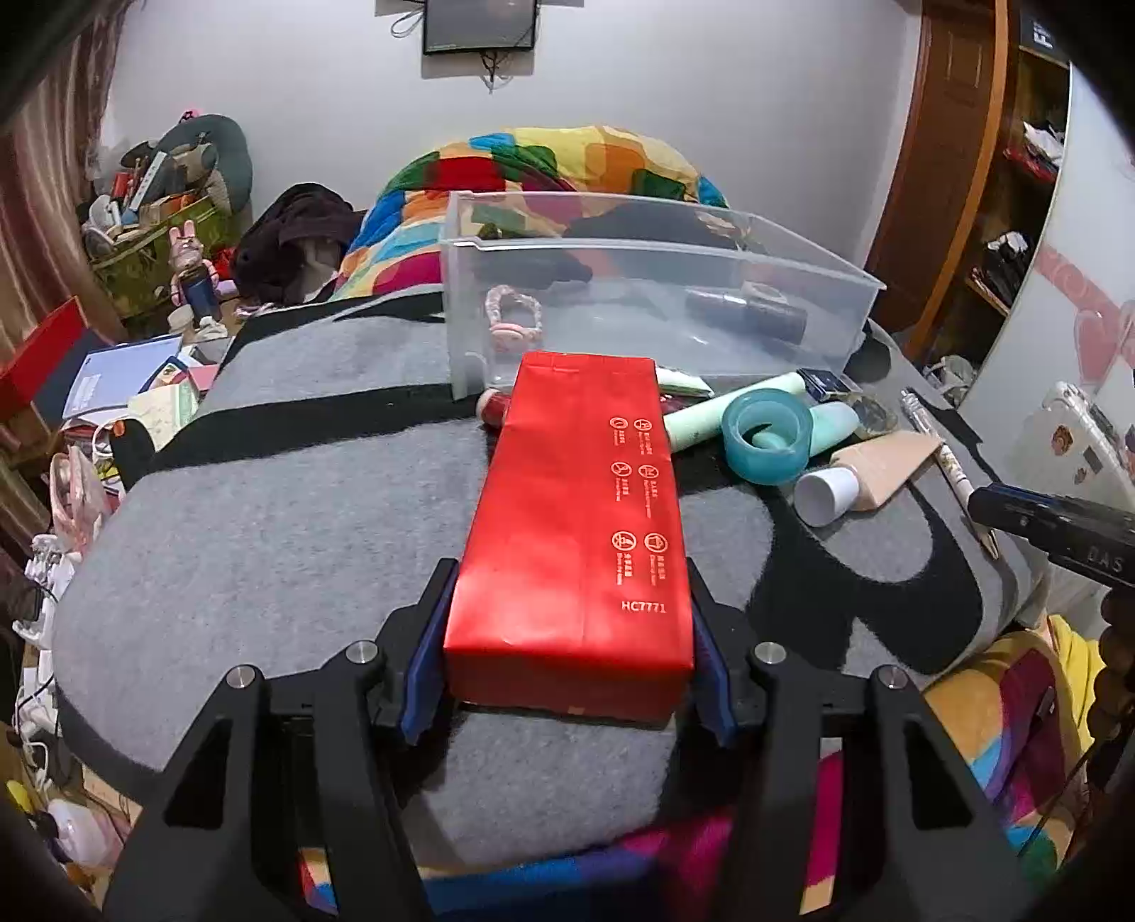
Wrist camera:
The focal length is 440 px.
### To reach where the red box near (580, 511) sits, must the teal tape roll move closer to the camera or farther from the camera?
closer

### For moving the dark tube to the red box near (580, 511), state the direction in the image: up or down.
down

### In the robot's view, is the red box near (580, 511) narrower than 0.03 m? Yes or no?
no

### The red box near (580, 511) is the destination. Which way should the teal tape roll be pushed: left or right?
left

### If the dark tube were pushed to the red box near (580, 511), would it move closer to the viewer or farther from the viewer?
closer

